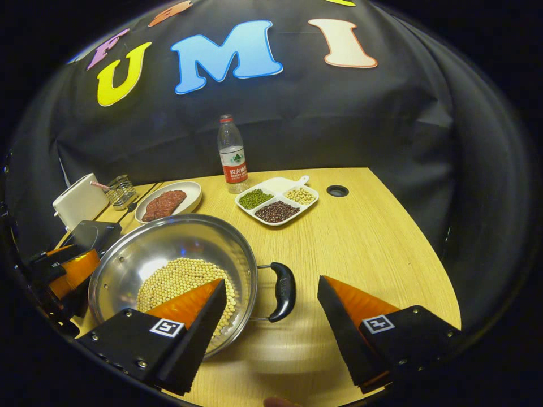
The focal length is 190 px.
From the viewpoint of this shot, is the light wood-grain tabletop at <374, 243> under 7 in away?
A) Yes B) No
B) No
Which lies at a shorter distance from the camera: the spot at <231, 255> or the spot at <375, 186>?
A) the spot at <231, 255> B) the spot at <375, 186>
A) the spot at <231, 255>
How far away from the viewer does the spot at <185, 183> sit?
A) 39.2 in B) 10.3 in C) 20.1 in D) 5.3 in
C) 20.1 in
